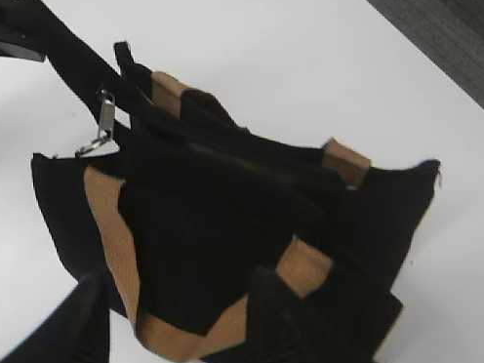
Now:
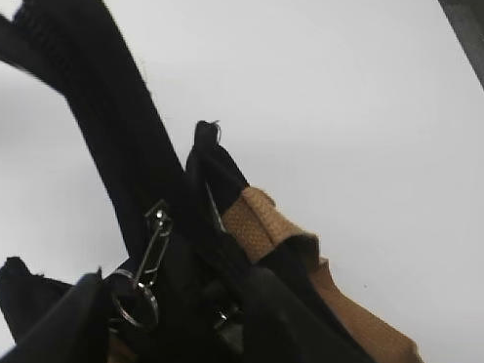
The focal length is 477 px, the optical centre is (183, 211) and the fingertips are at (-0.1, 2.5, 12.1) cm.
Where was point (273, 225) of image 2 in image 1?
[174, 87]
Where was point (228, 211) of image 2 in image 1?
[153, 94]
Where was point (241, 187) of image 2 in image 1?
[150, 74]
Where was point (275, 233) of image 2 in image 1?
[176, 92]
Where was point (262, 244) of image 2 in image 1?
[175, 103]
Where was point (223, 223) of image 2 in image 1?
[153, 102]
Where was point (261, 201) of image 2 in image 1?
[162, 77]
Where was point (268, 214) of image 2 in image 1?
[169, 82]
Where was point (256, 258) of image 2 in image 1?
[178, 114]
